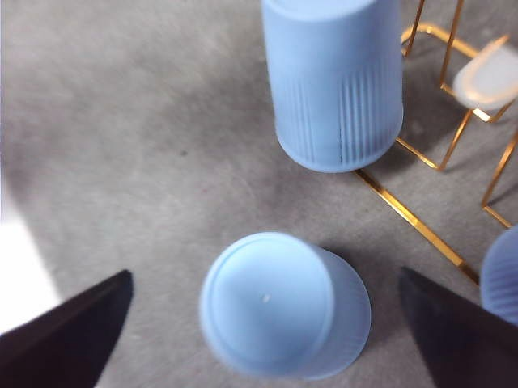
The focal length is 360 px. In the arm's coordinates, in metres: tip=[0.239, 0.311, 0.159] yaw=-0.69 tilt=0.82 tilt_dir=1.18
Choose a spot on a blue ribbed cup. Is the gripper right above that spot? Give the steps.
Blue ribbed cup: at (333, 50)
Spot straight below the gripper: (288, 292)
Offset right in the image ≈ 0.027 m
Offset up in the image ≈ 0.095 m
Image right, in the arm's axes = (cos(yaw), sin(yaw)) = (cos(-0.69), sin(-0.69)) = (0.771, -0.637)
Image up, in the arm's axes = (-sin(yaw), cos(yaw)) = (0.637, 0.771)
Move = offset right * image right + offset up * image up = 0.027 * (0.771, -0.637) + 0.095 * (0.637, 0.771) = (0.081, 0.056) m
New position = tip + move = (0.239, 0.311) + (0.081, 0.056) = (0.320, 0.367) m
Distance to move = sqrt(0.081^2 + 0.056^2) = 0.098 m
Lined up (within 0.02 m)? 0.098 >= 0.02, so no
